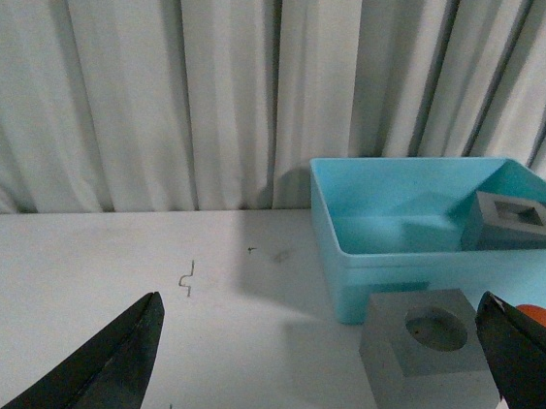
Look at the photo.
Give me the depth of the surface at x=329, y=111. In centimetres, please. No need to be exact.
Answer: 54
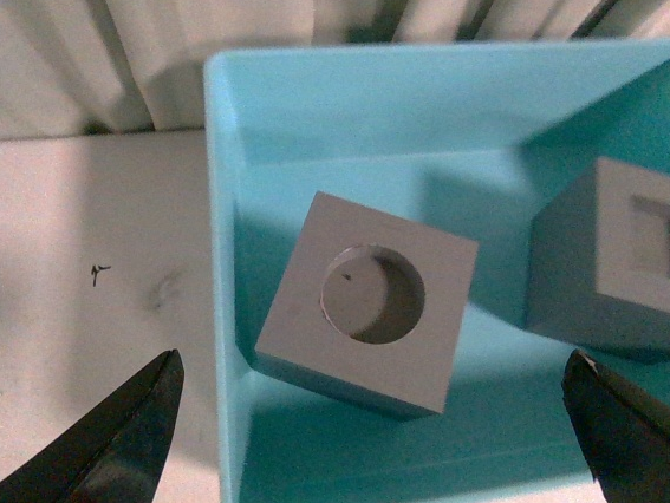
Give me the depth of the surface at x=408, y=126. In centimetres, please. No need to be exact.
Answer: 34
